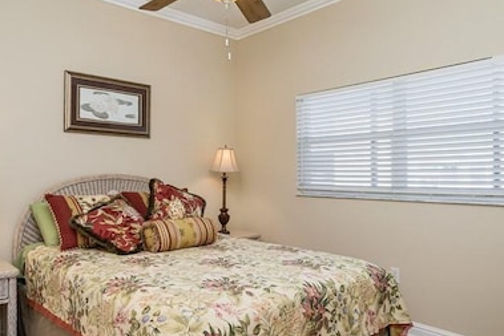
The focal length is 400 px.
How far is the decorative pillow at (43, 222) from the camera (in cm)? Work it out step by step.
Opposite edges: (37, 200), (56, 246)
Physical span ~ 36.0 cm
Span in pixels = sqrt((56 - 37)**2 + (246 - 200)**2) = 50 px
Depth = focal length * physical span / span in pixels = 400 * 36.0 / 50 = 288.0 cm
